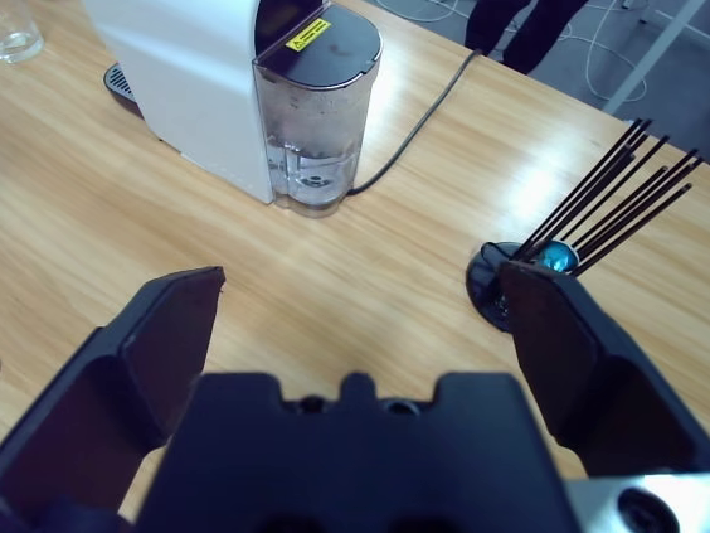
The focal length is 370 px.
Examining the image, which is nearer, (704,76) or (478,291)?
(478,291)

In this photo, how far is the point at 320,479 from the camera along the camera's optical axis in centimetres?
4.2

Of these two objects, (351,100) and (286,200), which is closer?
(351,100)

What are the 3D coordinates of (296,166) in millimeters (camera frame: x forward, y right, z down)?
(359, -55, -93)

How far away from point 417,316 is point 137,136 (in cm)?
38.9

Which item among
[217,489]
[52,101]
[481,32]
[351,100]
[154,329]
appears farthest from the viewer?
[481,32]

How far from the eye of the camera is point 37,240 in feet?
1.24

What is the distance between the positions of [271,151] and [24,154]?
306 mm

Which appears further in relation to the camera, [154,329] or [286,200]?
[286,200]

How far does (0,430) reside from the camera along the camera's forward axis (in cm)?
29.2

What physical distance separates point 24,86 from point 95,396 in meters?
0.61

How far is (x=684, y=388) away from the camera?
1.207 feet

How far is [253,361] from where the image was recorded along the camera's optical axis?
13.42 inches

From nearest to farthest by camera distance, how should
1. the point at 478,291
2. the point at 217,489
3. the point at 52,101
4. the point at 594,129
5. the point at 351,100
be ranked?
1. the point at 217,489
2. the point at 351,100
3. the point at 478,291
4. the point at 52,101
5. the point at 594,129

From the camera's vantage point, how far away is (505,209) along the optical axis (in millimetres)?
457

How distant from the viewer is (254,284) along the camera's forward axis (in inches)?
14.91

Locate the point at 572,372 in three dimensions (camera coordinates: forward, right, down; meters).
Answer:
(0.078, 0.046, 0.023)

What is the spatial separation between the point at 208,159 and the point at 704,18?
9.288 feet

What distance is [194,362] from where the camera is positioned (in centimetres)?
10.1

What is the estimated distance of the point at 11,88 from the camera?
0.47 m

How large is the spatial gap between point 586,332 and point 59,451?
0.10 metres

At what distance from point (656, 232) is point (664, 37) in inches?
51.57

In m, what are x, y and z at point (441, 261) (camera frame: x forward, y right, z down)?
(0.414, 0.095, -0.005)
